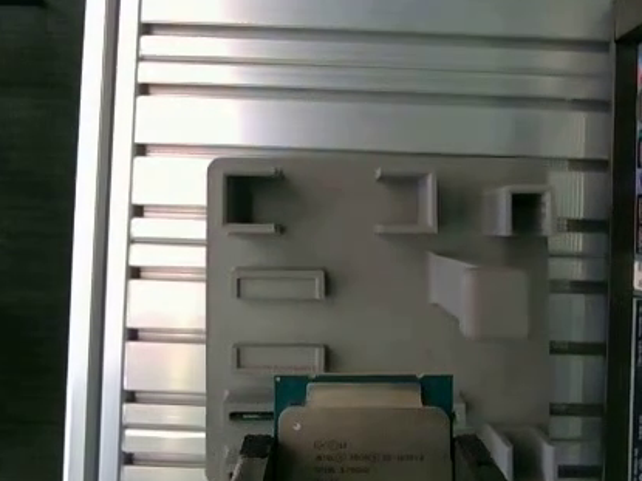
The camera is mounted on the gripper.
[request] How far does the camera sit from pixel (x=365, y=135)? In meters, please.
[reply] 0.394
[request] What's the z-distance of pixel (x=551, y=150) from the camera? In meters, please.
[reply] 0.391
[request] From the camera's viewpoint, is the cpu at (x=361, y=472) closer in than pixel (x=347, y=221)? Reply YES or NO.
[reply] YES.
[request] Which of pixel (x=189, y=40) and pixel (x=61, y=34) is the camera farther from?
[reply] pixel (x=61, y=34)
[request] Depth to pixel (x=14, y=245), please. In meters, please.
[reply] 1.250
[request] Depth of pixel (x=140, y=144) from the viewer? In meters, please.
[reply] 0.401
